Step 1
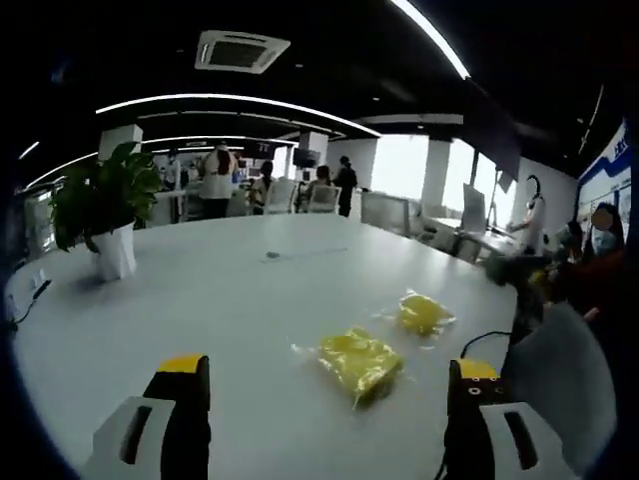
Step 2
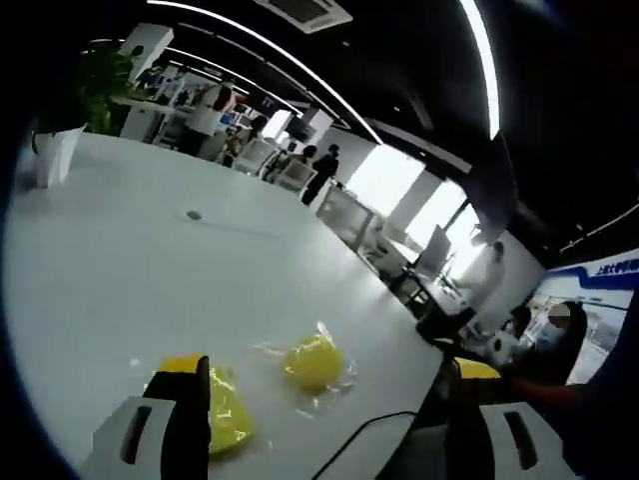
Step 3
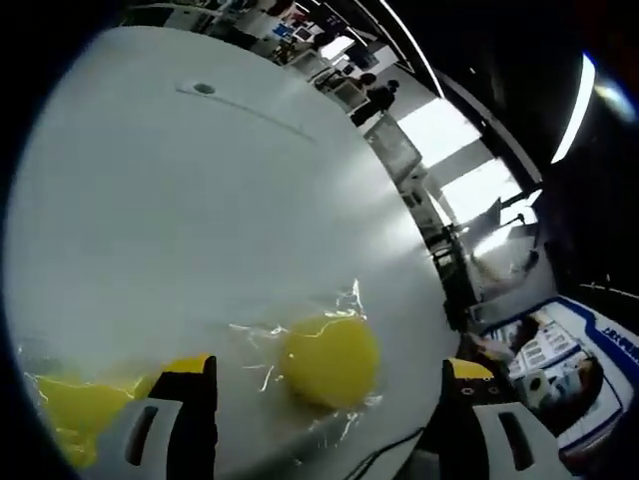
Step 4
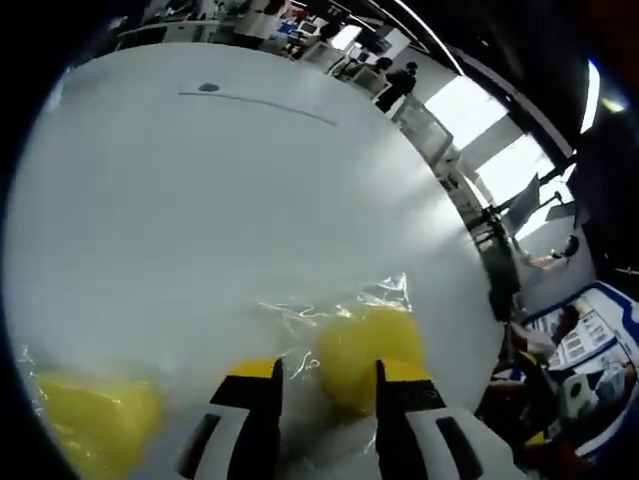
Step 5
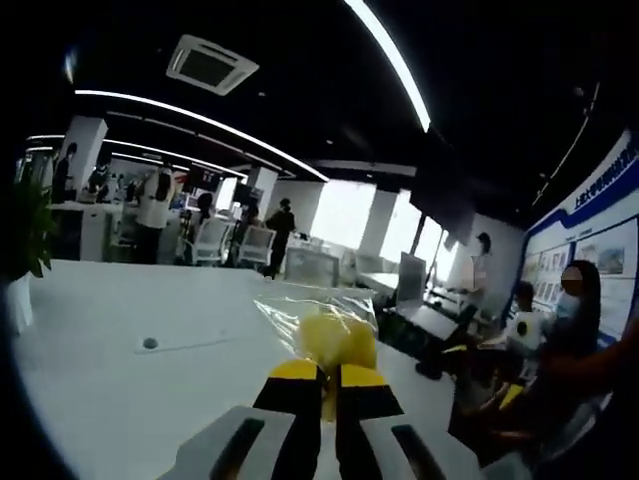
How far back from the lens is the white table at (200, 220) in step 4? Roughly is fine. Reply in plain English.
Along the camera's viewing axis, the white table at (200, 220) in step 4 is 0.13 m out.
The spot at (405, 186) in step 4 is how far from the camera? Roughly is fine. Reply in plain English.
The distance from the camera to the spot at (405, 186) in step 4 is 0.36 m.
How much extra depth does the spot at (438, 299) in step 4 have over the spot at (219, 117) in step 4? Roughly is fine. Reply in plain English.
Depth-wise, the spot at (438, 299) in step 4 exceeds the spot at (219, 117) in step 4 by 0.09 m.
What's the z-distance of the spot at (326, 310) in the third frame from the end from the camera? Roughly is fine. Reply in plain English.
Seen from the camera, the spot at (326, 310) in the third frame from the end lies at a depth of 0.20 m.
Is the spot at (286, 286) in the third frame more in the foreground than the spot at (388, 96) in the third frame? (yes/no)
Yes
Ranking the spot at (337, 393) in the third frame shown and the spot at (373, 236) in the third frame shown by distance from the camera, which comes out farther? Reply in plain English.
Measured from the camera, the farther of the spot at (337, 393) in the third frame shown and the spot at (373, 236) in the third frame shown is the spot at (373, 236) in the third frame shown.
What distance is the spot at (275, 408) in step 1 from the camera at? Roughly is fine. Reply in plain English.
The distance from the camera to the spot at (275, 408) in step 1 is 0.18 m.
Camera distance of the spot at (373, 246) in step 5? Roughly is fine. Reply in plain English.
The distance between the lens and the spot at (373, 246) in step 5 is 4.28 m.
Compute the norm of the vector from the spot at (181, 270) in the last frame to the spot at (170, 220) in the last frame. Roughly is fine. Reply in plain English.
Straight-line distance, the spot at (181, 270) in the last frame to the spot at (170, 220) in the last frame: 2.14 m.
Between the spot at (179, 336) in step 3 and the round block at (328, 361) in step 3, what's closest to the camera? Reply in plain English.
Measured from the camera, the closer of the spot at (179, 336) in step 3 and the round block at (328, 361) in step 3 is the spot at (179, 336) in step 3.
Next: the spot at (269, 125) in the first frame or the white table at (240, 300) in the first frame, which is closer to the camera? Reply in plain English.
Looking at the spot at (269, 125) in the first frame and the white table at (240, 300) in the first frame, what sits nearer the lens is the white table at (240, 300) in the first frame.
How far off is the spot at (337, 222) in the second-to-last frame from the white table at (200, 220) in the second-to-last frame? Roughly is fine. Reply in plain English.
A string stretched from the white table at (200, 220) in the second-to-last frame to the spot at (337, 222) in the second-to-last frame would measure 0.13 m.
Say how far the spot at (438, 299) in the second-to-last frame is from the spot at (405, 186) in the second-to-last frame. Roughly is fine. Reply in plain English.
Measured point to point, the spot at (438, 299) in the second-to-last frame and the spot at (405, 186) in the second-to-last frame are 0.21 m apart.
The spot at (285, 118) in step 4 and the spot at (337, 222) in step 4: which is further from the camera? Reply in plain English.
Seen from the camera, of the spot at (285, 118) in step 4 and the spot at (337, 222) in step 4 the further one is the spot at (285, 118) in step 4.
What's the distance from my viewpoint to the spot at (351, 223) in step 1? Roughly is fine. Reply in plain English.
The distance between the lens and the spot at (351, 223) in step 1 is 1.06 m.
